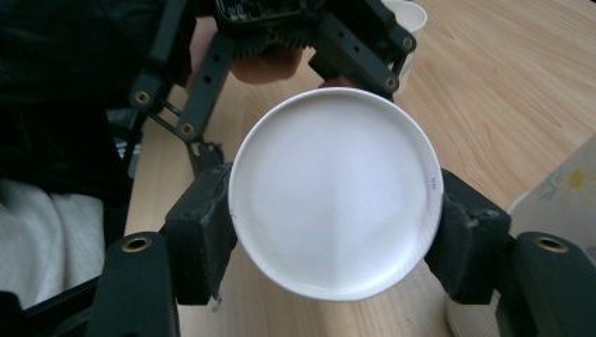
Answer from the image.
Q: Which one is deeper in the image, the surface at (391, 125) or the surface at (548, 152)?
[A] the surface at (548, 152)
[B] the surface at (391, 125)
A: A
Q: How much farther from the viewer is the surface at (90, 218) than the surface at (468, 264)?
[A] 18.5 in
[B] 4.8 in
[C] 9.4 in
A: C
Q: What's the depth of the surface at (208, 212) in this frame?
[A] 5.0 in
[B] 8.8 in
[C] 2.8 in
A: C
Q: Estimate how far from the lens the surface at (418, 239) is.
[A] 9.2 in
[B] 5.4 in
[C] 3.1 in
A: C
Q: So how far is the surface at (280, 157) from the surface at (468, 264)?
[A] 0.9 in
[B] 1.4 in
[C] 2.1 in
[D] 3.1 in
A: C
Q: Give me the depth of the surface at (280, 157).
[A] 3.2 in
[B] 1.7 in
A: A
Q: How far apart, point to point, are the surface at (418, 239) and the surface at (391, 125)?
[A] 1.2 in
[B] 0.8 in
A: A
